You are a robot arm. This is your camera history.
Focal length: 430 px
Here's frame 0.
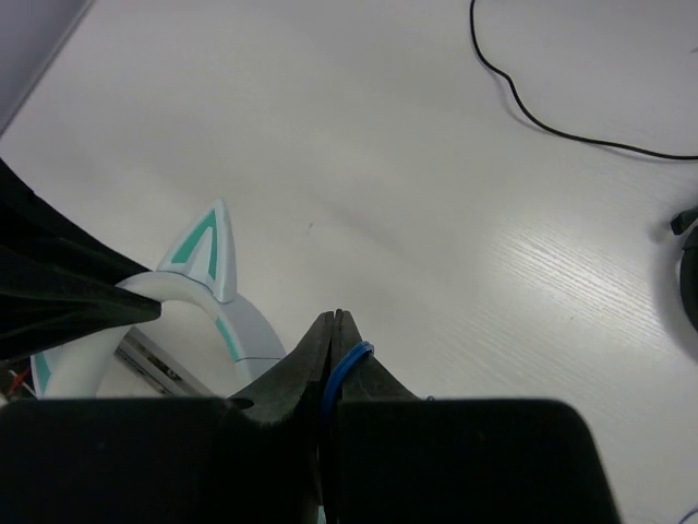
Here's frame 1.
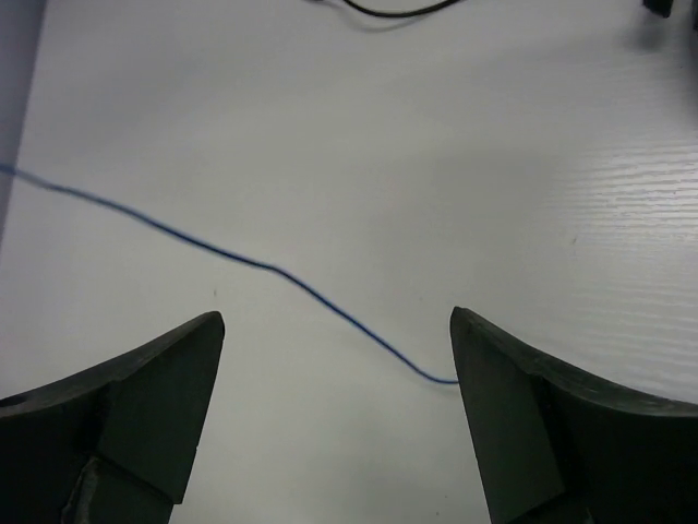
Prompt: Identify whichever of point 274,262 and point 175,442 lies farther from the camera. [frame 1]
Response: point 274,262

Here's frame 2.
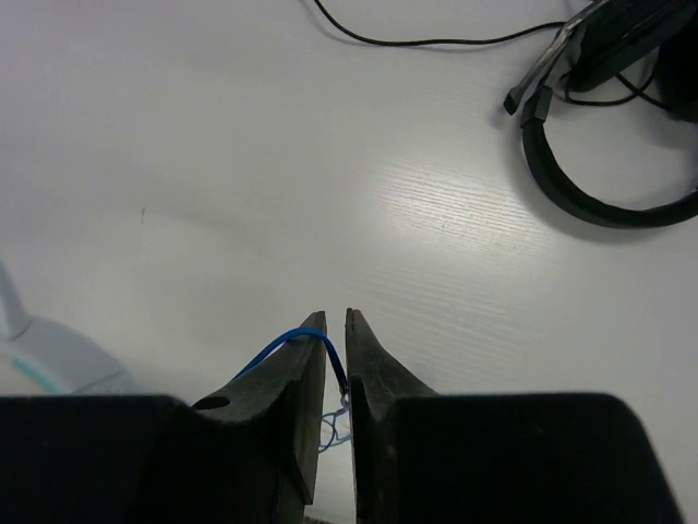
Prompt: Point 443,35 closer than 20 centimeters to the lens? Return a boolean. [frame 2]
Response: false

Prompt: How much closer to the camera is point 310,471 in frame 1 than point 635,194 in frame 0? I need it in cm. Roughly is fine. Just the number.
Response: 10

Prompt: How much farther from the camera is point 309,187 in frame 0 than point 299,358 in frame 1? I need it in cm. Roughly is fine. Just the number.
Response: 16

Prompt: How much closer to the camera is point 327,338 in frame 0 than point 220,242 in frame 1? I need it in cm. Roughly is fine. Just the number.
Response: 22

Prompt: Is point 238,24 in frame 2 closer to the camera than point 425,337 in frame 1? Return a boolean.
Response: false

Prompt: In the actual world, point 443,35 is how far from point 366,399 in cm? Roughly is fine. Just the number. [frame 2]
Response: 37

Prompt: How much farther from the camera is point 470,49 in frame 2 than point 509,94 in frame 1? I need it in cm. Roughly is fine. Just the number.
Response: 14

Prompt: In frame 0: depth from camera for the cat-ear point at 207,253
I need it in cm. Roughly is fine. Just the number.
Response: 20

